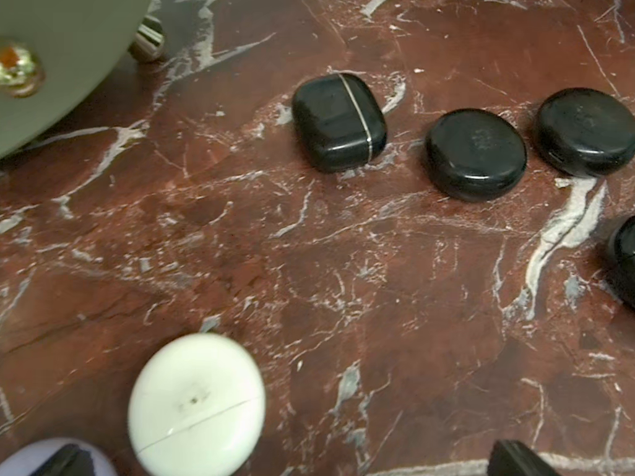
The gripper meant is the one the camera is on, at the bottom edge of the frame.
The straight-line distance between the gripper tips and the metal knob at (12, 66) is 6.9 inches.
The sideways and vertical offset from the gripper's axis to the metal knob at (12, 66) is 4.5 inches left and 2.6 inches up.
